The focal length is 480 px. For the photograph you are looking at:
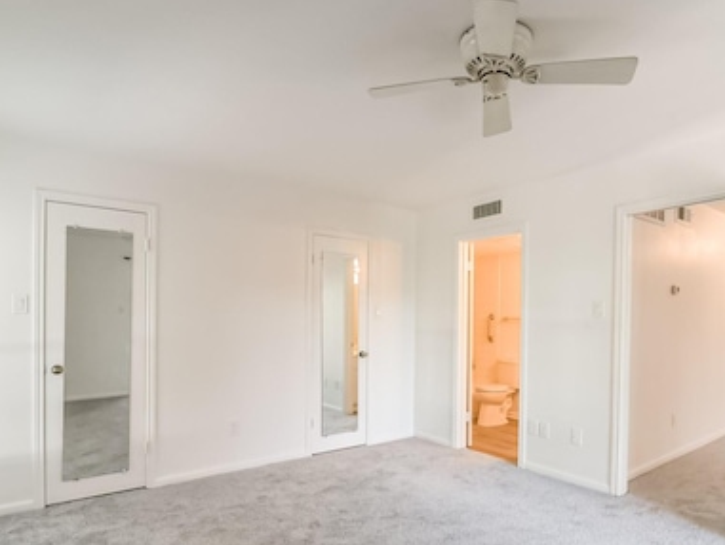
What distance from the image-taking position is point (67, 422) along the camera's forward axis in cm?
338

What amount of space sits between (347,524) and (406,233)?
10.2 feet

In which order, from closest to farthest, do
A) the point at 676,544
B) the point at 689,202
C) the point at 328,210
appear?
1. the point at 676,544
2. the point at 689,202
3. the point at 328,210

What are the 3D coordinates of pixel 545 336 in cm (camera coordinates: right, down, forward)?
(154, 55, 389)

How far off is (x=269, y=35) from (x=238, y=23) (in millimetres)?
124

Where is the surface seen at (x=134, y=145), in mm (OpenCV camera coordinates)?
(-1533, -837, 3463)

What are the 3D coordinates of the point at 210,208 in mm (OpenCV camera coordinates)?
(-1208, -489, 4028)

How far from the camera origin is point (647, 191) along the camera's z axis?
10.8 feet

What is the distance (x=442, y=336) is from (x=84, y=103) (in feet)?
11.4

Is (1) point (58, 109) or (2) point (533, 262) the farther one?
(2) point (533, 262)

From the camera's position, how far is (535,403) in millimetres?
3907

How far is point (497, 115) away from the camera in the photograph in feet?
7.24

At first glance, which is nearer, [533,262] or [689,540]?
[689,540]

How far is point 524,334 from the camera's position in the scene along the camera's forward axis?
4.01 metres

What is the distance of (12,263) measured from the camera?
329 cm

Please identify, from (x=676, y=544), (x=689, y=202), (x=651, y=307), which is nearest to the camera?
(x=676, y=544)

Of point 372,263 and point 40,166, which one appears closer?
point 40,166

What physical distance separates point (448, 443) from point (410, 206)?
2.46 metres

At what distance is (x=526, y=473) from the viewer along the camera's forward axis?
12.5ft

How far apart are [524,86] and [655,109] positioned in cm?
83

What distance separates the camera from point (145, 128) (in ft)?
10.3

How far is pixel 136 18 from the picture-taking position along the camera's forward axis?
2.01m

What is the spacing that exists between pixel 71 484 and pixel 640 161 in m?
4.57
